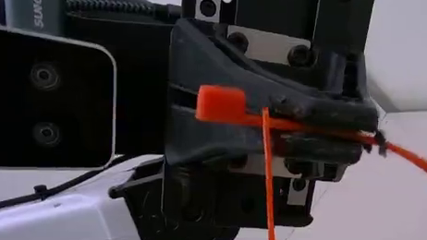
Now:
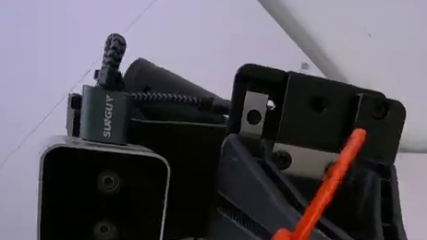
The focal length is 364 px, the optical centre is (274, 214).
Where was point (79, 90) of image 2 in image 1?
hidden
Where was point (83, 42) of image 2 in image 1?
hidden
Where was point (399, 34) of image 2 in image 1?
out of view
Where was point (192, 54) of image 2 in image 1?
hidden
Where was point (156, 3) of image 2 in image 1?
out of view
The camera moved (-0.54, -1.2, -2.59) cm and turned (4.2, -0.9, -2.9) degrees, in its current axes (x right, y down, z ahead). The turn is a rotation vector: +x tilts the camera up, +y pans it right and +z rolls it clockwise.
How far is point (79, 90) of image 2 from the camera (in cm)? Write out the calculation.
Same point in image 1: hidden, so can't triangulate
Depth ≈ 70.5 cm
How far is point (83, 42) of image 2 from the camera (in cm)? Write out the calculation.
Same point in image 1: hidden, so can't triangulate
Depth ≈ 69.1 cm
